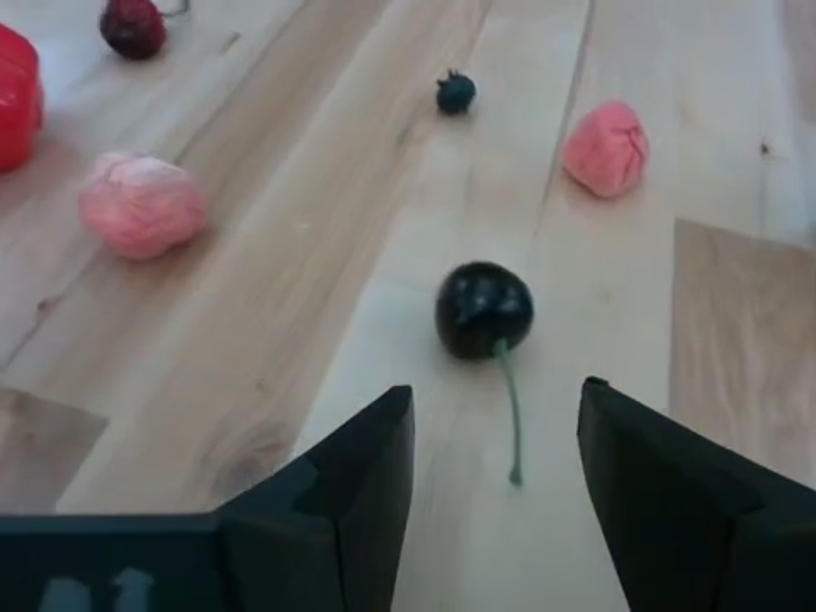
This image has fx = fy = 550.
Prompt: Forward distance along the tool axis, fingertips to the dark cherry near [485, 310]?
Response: 31 millimetres

